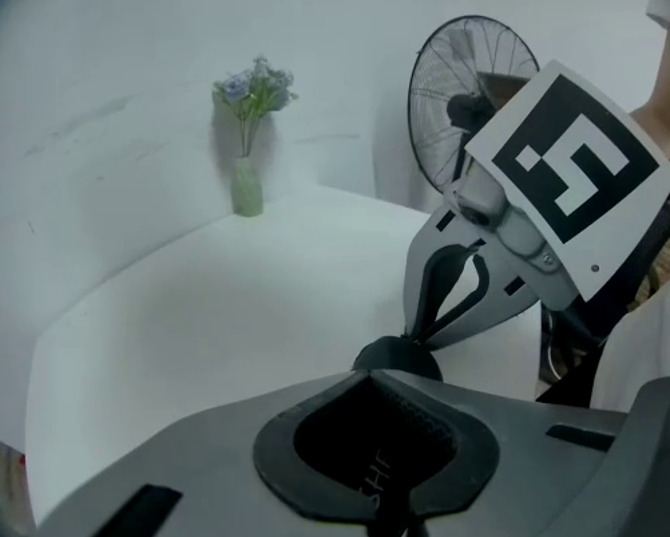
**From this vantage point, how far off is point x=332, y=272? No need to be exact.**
Point x=332, y=272 is at a depth of 28 centimetres.

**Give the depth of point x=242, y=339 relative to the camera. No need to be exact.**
Looking through the camera, point x=242, y=339 is about 20 centimetres away.

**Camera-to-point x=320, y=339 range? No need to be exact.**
Point x=320, y=339 lies at roughly 20 centimetres from the camera.

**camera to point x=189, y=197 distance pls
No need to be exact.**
Along the camera's viewing axis, point x=189, y=197 is 37 centimetres out.

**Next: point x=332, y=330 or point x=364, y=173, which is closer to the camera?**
For point x=332, y=330 versus point x=364, y=173, closer to the camera is point x=332, y=330.

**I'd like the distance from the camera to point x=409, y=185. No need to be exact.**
From where the picture was taken, point x=409, y=185 is about 101 centimetres away.

